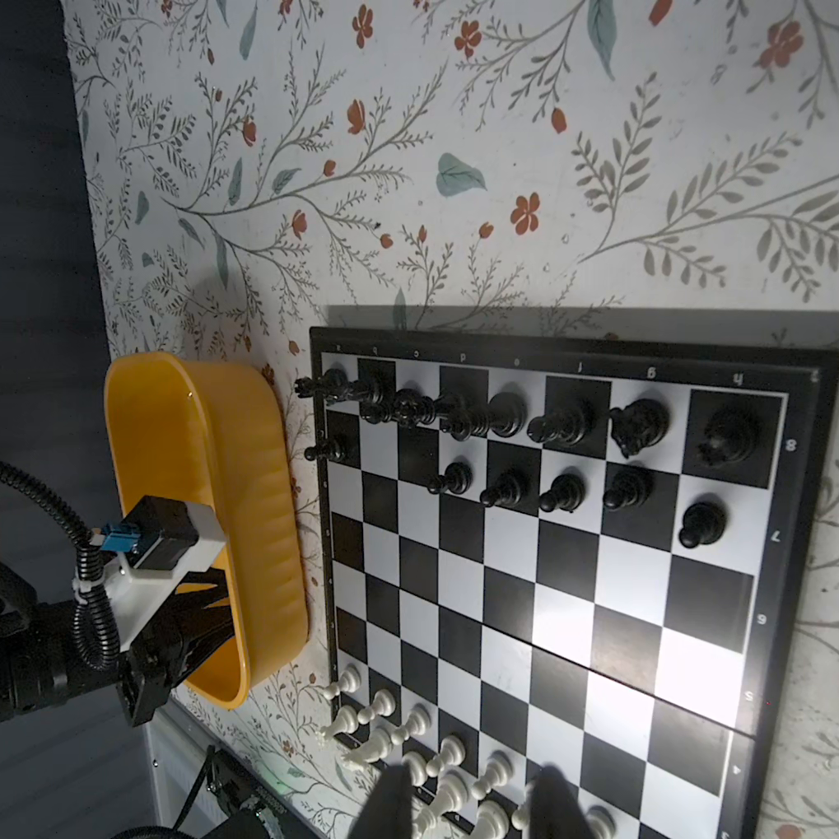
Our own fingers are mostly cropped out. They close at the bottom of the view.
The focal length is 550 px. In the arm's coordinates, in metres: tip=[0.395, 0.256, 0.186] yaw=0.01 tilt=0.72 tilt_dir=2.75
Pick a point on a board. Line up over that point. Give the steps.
Board: pixel (580, 643)
Going straight down, the gripper lands at: (720, 550)
Error right in the image ≈ -0.060 m
Error up in the image ≈ -0.056 m
Image right, in the arm's axes = (cos(yaw), sin(yaw)) = (cos(0.01), sin(0.01)) = (1.000, 0.010)
Image up, in the arm's axes = (-sin(yaw), cos(yaw)) = (-0.010, 1.000)
Move = error right × image right + error up × image up = -0.060 × (1.000, 0.010) + (-0.056) × (-0.010, 1.000) = (-0.059, -0.057) m
New position = tip + move = (0.395, 0.256) + (-0.059, -0.057) = (0.336, 0.199) m
Distance to move = √((-0.059)² + (-0.057)²) = 0.082 m
Lined up before moving (within 0.02 m)? 0.082 ≥ 0.02, so no
